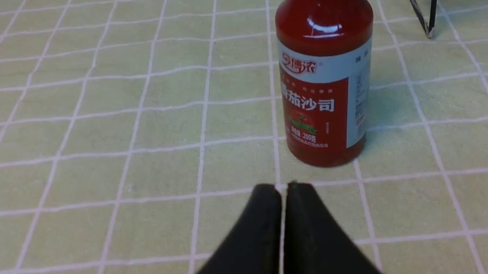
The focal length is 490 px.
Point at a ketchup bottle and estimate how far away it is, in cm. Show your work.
Location: (324, 16)
Edge pixels: (276, 27), (371, 33)
Apparent size = √((371 - 276)² + (33 - 27)²) = 95 px
Real size ≈ 4.7 cm
Distance from the camera = focal length × real size / apparent size = 490 × 4.7 / 95 = 24.2 cm
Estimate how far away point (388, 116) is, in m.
0.322
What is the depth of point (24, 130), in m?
0.346
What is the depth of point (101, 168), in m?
0.313
